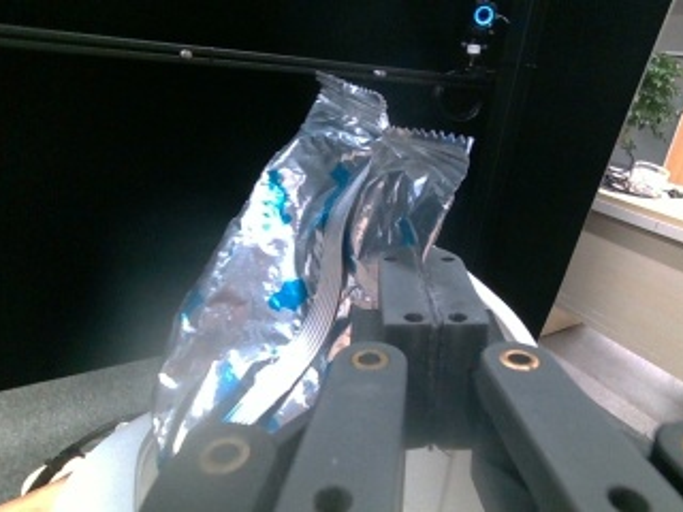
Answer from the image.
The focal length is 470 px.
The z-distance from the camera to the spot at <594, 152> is 4 feet.
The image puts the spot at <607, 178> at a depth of 6 feet.
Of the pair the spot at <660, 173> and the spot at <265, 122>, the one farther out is the spot at <660, 173>.
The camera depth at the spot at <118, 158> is 4 feet.
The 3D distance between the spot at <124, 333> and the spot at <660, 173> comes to 6 feet.
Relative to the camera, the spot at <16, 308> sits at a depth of 4 feet.
